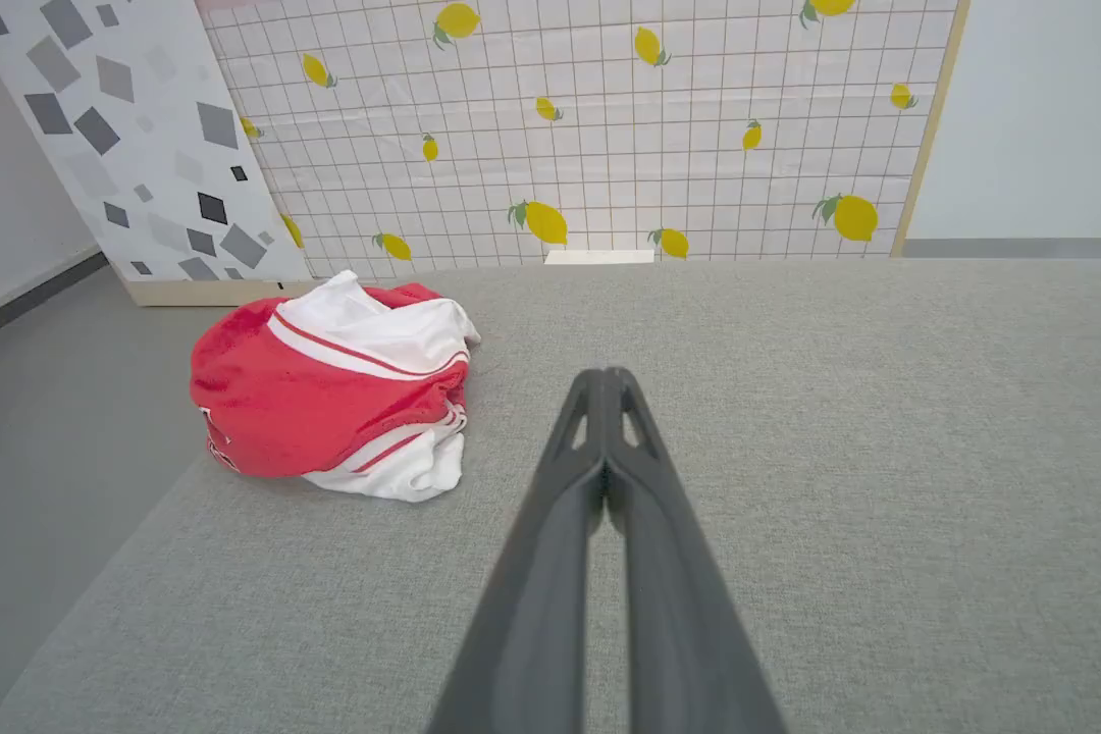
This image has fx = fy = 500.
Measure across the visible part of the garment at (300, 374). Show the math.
Actual size: about 18.3 cm
Edges: (191, 358), (463, 398)
Size in pixels = sqrt((463 - 191)^2 + (398 - 358)^2) = 275 px
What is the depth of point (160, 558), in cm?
26.9
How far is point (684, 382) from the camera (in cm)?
32.4
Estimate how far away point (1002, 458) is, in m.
0.256
